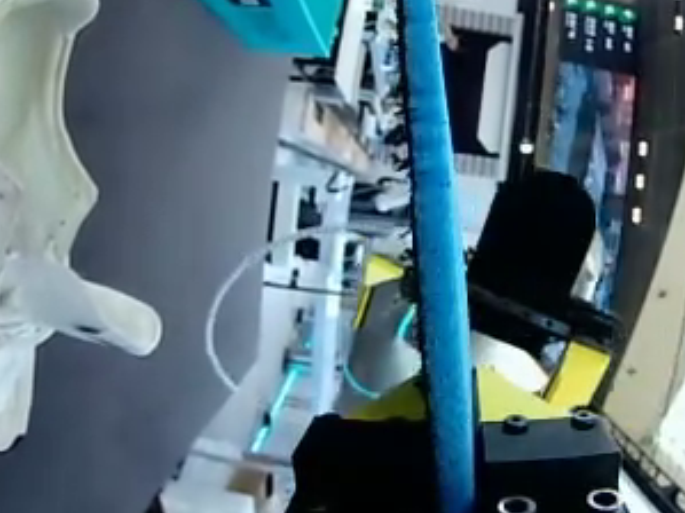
- distance camera to the insole at pixel 434,172 (meters): 0.06
- closer to camera (point 644,237 vs point 104,429): point 104,429
- foreground pick, point 74,175 vs point 518,21: point 74,175
- viewer distance to point 610,211 (meters): 6.26
- camera-nearest of point 624,273 and point 383,218: point 383,218
- point 518,21–the insole at pixel 434,172 distance (meters): 7.37
